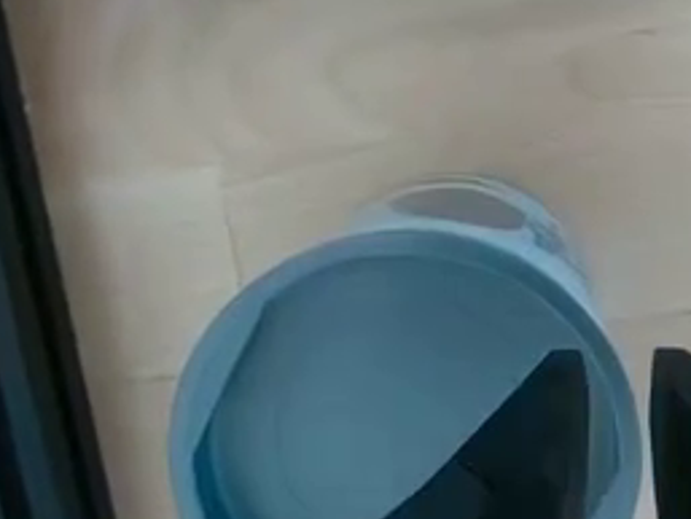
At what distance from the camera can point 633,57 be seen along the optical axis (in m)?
0.177

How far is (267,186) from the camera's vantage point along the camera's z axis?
19.8 cm

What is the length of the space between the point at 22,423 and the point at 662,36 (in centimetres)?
15.9

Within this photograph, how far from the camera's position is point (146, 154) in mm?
201

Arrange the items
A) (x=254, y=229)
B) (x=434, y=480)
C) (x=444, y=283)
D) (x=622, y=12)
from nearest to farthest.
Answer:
(x=434, y=480) → (x=444, y=283) → (x=622, y=12) → (x=254, y=229)

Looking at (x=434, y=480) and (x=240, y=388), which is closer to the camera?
(x=434, y=480)

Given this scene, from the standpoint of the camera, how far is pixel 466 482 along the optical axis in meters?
0.069

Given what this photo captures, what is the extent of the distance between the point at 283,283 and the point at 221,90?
90 millimetres

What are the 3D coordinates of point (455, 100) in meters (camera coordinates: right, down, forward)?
(0.024, -0.034, 0.186)

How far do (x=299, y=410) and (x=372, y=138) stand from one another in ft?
0.271

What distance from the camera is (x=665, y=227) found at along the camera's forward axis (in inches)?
7.20

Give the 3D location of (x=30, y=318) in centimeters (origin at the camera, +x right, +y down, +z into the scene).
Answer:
(-6.4, 1.2, 20.1)

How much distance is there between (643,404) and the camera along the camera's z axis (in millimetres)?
190

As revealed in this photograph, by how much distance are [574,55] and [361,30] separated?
45 mm

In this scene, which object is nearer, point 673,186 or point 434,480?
point 434,480

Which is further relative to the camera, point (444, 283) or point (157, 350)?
point (157, 350)

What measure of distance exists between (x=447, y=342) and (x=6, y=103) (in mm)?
123

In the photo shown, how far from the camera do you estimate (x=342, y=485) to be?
12.6 centimetres

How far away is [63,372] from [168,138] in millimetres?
57

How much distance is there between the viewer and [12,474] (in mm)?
206

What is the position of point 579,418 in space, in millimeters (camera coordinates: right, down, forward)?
(22, 15, 82)

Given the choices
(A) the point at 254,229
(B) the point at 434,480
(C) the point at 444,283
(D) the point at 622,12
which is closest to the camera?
(B) the point at 434,480

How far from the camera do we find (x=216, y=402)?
12.3 centimetres
